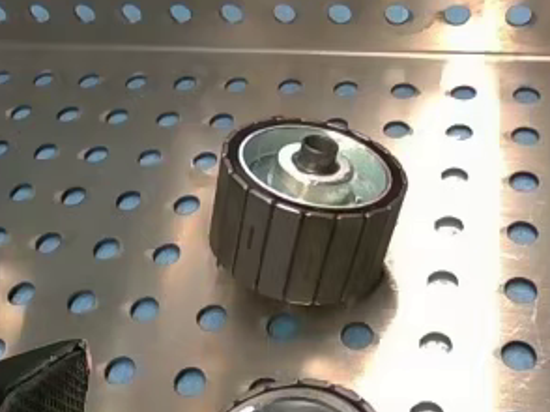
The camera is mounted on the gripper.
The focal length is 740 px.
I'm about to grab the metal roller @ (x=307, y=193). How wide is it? Around 3.5 centimeters, I'd say.
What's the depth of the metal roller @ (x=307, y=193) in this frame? I'd estimate 14.1 centimeters.
